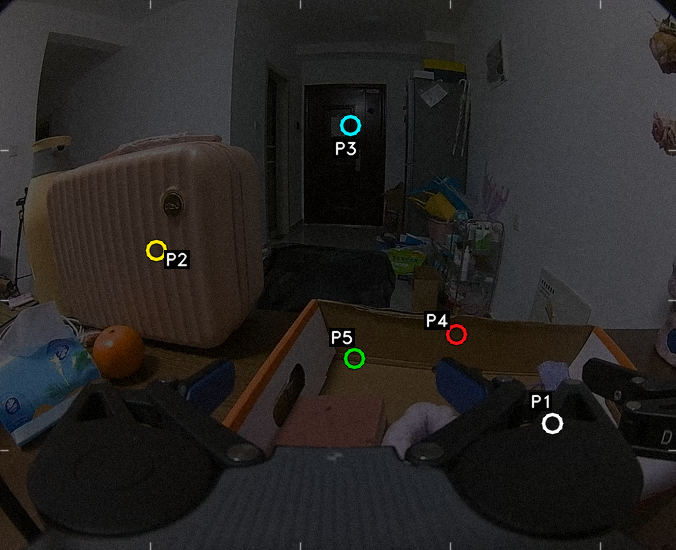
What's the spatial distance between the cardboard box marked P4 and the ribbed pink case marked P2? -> 0.330 m.
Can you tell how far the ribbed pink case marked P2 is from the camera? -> 0.297 m.
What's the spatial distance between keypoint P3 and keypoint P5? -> 4.491 m.
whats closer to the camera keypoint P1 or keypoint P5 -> Keypoint P1.
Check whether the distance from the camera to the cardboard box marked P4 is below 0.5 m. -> Yes.
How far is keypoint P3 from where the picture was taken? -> 4.171 m.
